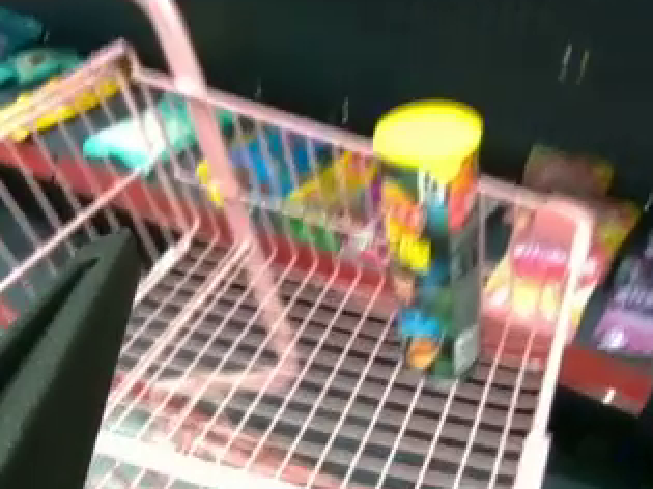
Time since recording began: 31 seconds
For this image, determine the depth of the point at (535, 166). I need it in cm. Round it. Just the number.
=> 91
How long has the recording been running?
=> The recording has been running for 31 seconds.
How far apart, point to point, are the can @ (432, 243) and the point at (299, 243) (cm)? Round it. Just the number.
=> 36
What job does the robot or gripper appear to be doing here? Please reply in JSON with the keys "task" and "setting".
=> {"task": "placing items into or taking items out of a shopping cart", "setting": "beside a shelf of packaged goods"}
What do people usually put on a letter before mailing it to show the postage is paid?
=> A postage stamp
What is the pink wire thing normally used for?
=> It looks like a shopping cart, which is normally used to carry goods around a store.
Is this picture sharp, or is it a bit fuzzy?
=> The picture is quite blurry and soft, so small details and printed text are hard to make out.
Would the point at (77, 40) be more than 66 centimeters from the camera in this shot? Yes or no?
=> yes
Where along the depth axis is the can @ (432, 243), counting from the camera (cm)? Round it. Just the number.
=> 45
